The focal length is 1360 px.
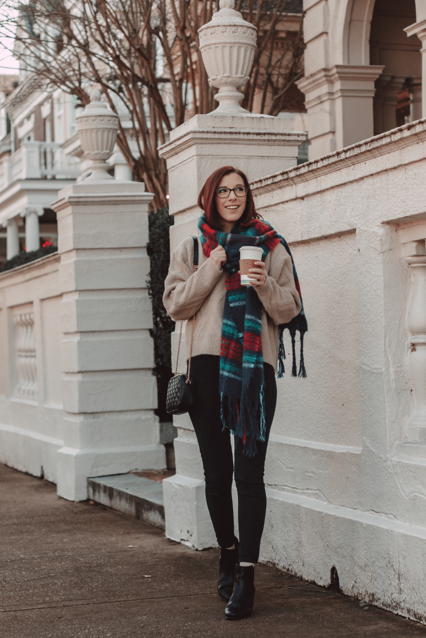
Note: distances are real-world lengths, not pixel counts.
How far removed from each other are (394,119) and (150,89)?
6.28 metres

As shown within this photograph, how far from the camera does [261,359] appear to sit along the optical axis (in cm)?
559

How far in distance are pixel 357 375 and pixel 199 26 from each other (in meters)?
9.11

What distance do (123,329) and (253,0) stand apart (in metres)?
6.81

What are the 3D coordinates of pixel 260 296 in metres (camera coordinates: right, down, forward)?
(0.19, -0.09, 5.53)

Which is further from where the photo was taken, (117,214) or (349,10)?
(349,10)

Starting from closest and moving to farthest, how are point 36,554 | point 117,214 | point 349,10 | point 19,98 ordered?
point 36,554
point 117,214
point 349,10
point 19,98

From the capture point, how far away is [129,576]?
6938 mm

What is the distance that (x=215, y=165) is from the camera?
7696 mm

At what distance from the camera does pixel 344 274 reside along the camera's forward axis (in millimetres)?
6362

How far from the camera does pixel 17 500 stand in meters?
10.9

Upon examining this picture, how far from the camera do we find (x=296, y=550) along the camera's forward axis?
6708mm

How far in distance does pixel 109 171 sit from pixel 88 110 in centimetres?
2459

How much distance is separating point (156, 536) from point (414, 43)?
12776mm

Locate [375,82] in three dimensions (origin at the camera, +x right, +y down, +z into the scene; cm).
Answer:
(233, -342, 1952)

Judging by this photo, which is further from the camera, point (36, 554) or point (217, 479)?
point (36, 554)

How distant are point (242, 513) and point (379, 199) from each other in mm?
1468

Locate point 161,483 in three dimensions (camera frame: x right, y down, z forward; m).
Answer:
(-0.38, 1.21, 9.92)

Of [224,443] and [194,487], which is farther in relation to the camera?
[194,487]

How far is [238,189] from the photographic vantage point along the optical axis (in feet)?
19.3

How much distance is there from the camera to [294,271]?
593 centimetres

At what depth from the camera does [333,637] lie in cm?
527

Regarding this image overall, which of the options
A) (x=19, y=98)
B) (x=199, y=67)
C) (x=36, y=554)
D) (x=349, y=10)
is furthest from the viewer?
(x=19, y=98)
